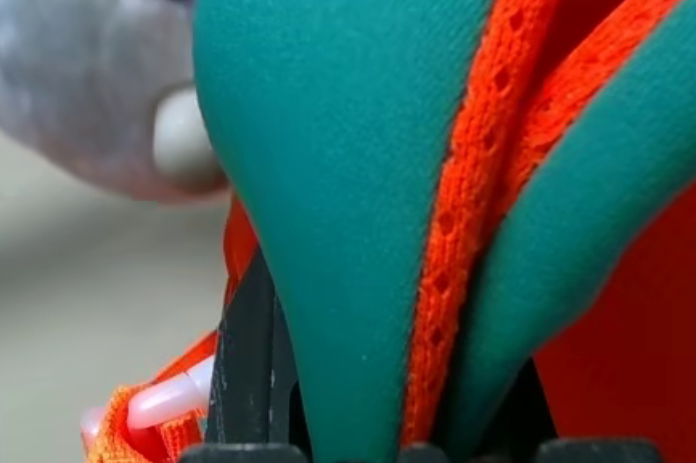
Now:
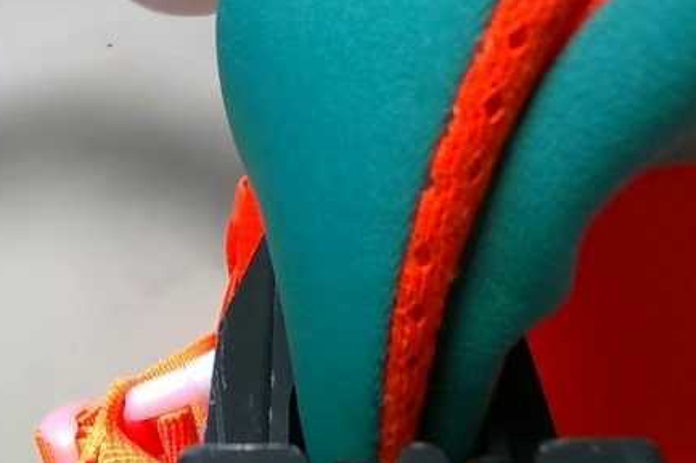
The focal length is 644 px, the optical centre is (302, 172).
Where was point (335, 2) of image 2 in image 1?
moved
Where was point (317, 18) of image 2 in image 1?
moved
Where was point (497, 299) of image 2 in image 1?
on the gripper
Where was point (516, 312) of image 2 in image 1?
on the gripper
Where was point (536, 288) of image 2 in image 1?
on the gripper
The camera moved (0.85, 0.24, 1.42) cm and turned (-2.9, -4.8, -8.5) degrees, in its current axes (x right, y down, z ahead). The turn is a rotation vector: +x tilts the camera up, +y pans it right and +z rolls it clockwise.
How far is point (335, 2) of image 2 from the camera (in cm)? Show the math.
Same point in image 1: it moved, so can't triangulate
Depth by eye ≈ 6.2 cm
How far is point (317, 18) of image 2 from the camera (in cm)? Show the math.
Same point in image 1: it moved, so can't triangulate
Depth by eye ≈ 6.3 cm
